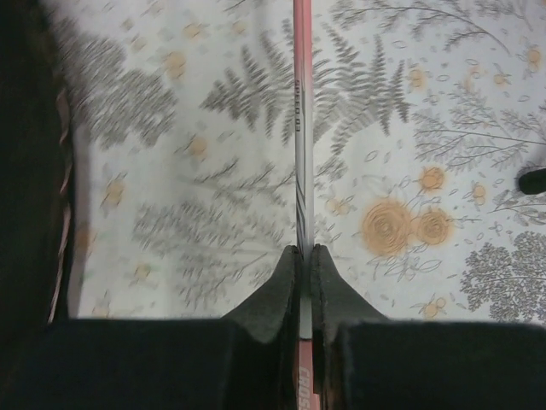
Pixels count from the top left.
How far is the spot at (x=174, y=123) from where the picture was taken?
26.1 cm

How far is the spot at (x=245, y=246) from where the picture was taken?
26.7 cm

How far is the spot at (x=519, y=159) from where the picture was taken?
29.8 cm

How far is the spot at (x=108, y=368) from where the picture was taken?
3.3 cm

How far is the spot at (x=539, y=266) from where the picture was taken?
30.0 cm

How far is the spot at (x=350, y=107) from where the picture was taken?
27.8 cm

